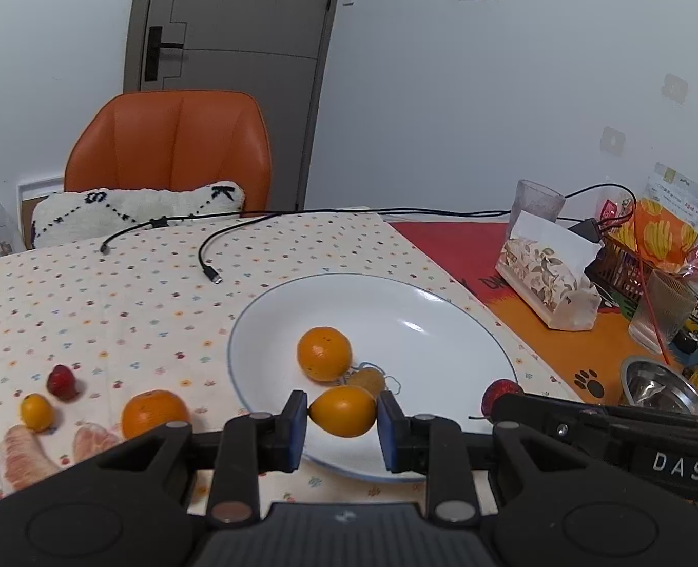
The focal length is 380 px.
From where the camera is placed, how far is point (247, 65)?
141.7 centimetres

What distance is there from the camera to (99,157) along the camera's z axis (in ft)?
2.192

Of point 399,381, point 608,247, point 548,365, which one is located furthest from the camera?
point 608,247

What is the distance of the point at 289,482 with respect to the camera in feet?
0.658

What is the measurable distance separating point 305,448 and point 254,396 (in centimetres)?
4.5

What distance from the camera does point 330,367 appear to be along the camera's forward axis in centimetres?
25.5

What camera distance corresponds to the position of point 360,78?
136.5 cm

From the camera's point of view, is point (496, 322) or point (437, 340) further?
point (496, 322)

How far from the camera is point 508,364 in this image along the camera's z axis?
0.884ft

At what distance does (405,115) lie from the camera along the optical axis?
1.195m

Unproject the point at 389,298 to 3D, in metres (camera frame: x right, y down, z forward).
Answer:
(0.036, 0.013, 0.339)

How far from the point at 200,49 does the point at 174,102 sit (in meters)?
0.798

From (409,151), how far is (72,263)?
108.3 centimetres

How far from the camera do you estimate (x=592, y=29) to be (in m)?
0.591

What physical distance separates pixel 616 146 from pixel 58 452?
972mm

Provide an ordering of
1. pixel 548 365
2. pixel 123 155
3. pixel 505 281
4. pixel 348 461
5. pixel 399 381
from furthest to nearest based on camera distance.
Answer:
pixel 123 155 > pixel 505 281 > pixel 548 365 > pixel 399 381 > pixel 348 461

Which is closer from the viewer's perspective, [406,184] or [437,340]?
[437,340]

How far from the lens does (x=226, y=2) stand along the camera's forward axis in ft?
3.951

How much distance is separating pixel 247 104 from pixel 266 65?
3.017 feet

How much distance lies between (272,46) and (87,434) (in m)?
1.689

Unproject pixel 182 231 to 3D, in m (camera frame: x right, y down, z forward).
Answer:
(-0.213, -0.070, 0.457)

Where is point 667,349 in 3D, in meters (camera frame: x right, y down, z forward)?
(0.450, 0.082, 0.392)

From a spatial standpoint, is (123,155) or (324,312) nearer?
(324,312)
